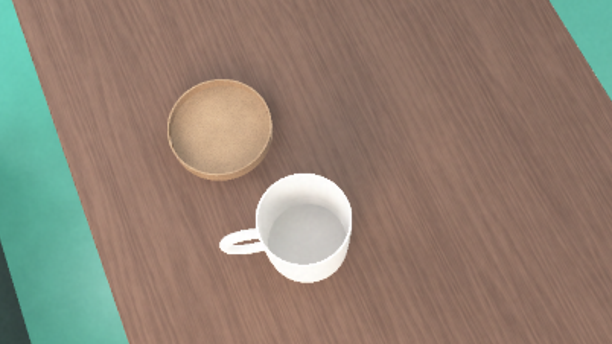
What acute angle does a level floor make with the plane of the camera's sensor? 20°
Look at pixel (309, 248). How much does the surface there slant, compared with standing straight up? 90°
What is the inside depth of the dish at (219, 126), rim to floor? 1.3 centimeters
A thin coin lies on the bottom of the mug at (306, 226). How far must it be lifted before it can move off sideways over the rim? 9.1 centimeters
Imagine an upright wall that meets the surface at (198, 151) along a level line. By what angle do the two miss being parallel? 90°
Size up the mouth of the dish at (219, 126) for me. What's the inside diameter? 11.3 centimeters
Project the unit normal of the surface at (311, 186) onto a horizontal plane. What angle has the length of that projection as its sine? 89°
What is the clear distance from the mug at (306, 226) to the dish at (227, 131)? 6.0 centimeters
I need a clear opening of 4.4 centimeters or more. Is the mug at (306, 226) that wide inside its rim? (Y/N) Y
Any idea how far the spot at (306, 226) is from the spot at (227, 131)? 14.4 centimeters
